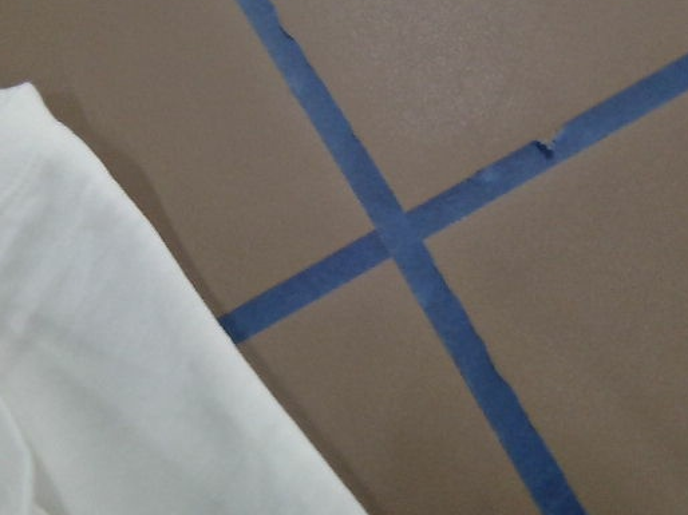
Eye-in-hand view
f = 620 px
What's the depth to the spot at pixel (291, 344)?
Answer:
0.174 meters.
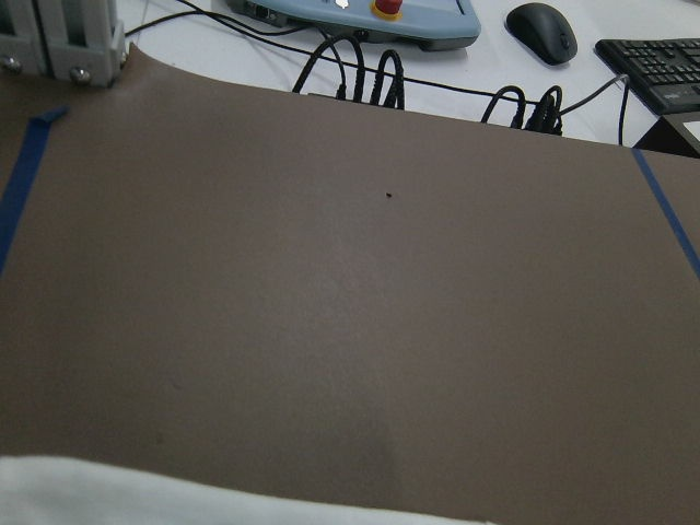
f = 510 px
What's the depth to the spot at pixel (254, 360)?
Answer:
0.220 meters.
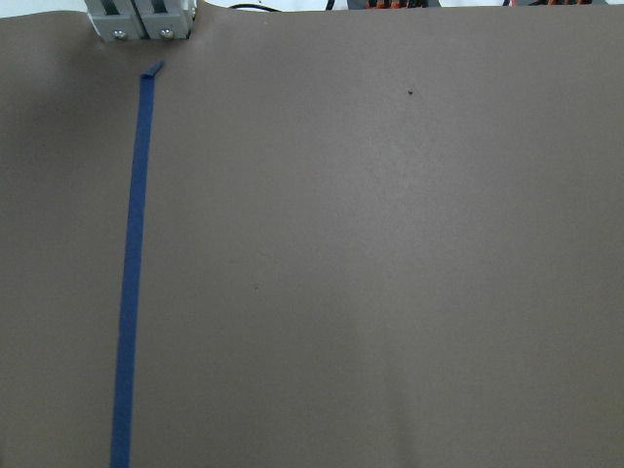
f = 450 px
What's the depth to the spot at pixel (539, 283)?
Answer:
0.277 meters.
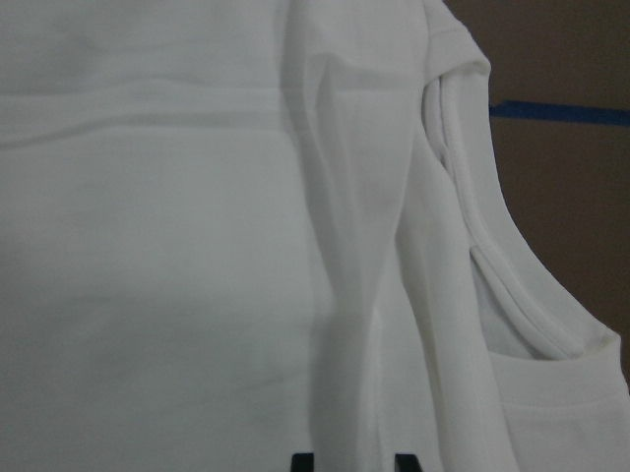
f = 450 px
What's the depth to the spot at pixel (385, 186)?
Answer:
0.207 meters.
